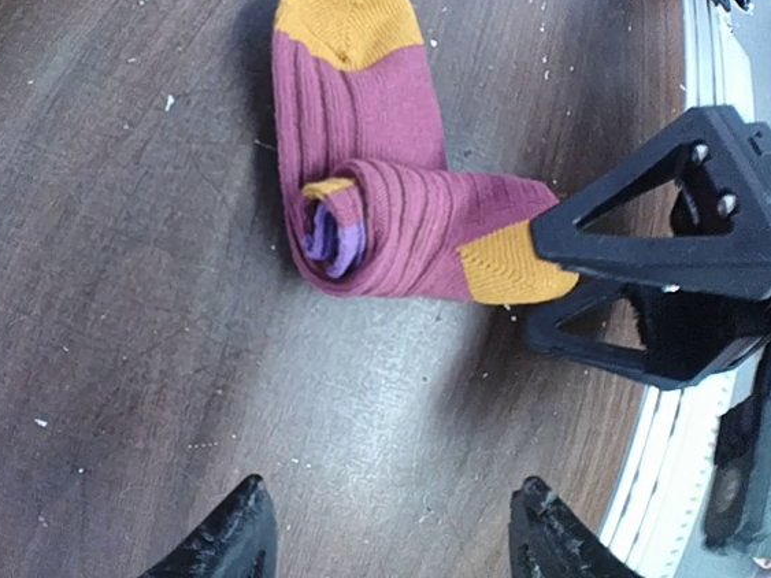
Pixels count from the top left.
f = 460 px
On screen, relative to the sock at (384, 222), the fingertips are lower.
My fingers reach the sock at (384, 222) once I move 0.00 meters left, 0.04 meters up and 0.07 meters forward.
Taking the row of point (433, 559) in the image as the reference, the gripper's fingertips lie above it.
